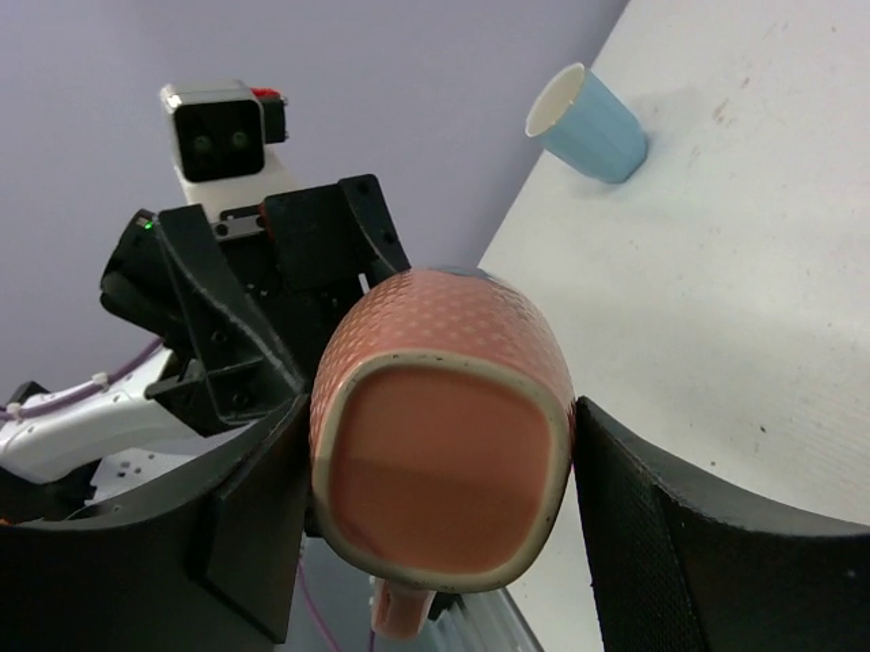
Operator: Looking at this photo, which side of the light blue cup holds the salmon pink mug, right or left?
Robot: left
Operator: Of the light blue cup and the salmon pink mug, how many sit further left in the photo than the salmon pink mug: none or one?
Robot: none
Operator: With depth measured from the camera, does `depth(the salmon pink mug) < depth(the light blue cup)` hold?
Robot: yes
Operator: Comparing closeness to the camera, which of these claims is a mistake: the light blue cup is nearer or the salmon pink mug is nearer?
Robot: the light blue cup is nearer
